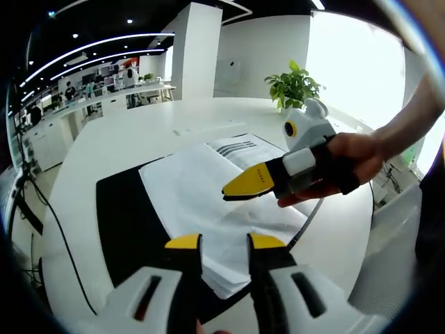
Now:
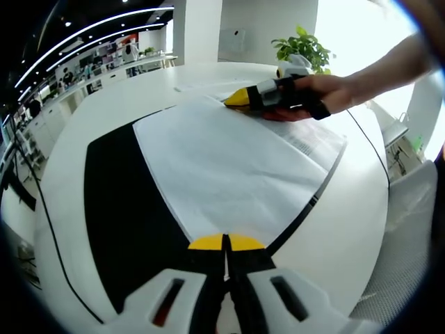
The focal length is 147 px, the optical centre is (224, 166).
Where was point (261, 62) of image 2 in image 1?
[255, 96]
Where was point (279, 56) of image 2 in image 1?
[272, 92]
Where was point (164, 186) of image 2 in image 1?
[174, 233]
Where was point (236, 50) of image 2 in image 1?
[231, 82]
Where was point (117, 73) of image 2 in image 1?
[117, 98]
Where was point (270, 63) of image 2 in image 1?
[263, 97]
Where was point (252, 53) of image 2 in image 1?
[246, 84]
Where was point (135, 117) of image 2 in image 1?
[140, 162]
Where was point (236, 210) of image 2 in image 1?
[231, 253]
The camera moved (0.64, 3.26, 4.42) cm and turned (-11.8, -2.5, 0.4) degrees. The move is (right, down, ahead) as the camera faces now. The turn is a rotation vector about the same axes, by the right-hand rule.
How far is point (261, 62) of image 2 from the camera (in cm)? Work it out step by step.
Match in image 1: (255, 96)
Lens distortion: too large to triangulate
Estimated depth: about 228.3 cm
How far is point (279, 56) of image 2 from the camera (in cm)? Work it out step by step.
Match in image 1: (272, 92)
Lens distortion: too large to triangulate
Estimated depth: about 66.5 cm
